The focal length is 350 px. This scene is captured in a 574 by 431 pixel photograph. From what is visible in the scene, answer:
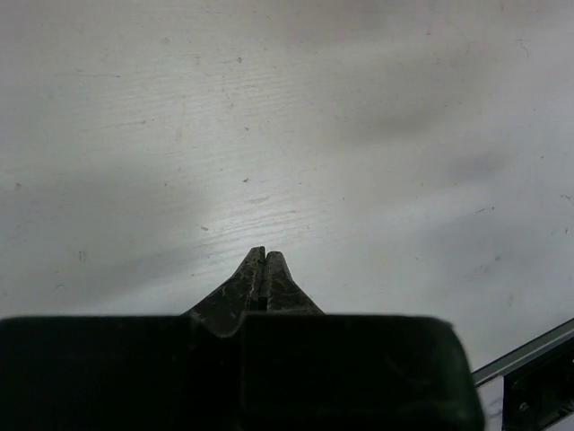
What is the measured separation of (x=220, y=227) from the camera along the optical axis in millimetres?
212

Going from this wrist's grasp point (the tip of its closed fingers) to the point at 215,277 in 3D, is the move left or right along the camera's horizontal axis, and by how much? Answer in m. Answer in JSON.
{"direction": "left", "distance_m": 0.034}

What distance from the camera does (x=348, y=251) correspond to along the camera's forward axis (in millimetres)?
251

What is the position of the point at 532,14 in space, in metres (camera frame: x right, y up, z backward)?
(0.206, 0.166, -0.285)

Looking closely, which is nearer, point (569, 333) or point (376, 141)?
point (376, 141)

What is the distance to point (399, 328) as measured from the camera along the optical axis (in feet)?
0.111

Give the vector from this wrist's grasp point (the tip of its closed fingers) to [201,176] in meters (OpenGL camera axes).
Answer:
(-0.040, 0.041, -0.053)

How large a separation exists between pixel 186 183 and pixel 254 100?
63 mm

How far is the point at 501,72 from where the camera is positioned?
28.2 cm

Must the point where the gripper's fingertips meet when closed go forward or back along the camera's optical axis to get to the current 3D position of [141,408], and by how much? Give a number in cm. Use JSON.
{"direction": "back", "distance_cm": 11.9}

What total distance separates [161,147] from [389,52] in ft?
0.539

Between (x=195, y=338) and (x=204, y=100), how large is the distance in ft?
0.580

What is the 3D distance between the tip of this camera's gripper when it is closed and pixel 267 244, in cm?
7.6

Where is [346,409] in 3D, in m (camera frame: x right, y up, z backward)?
(0.006, -0.016, -0.029)

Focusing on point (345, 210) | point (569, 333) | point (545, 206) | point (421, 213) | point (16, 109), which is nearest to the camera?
point (16, 109)

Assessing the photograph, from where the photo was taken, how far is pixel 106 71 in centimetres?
17.5

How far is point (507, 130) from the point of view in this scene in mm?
295

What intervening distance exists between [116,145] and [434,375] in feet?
0.618

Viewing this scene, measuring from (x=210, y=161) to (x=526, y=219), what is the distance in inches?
11.67

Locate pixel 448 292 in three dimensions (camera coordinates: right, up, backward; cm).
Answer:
(14.4, -6.3, -29.9)

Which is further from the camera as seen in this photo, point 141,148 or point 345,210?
point 345,210

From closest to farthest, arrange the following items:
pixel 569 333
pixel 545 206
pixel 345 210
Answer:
pixel 345 210
pixel 545 206
pixel 569 333

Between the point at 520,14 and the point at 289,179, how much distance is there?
0.239 metres

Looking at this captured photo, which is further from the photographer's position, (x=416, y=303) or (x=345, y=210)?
(x=416, y=303)

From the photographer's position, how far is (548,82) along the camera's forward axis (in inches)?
12.03

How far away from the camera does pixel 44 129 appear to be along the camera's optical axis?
0.554ft

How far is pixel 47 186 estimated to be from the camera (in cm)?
17.3
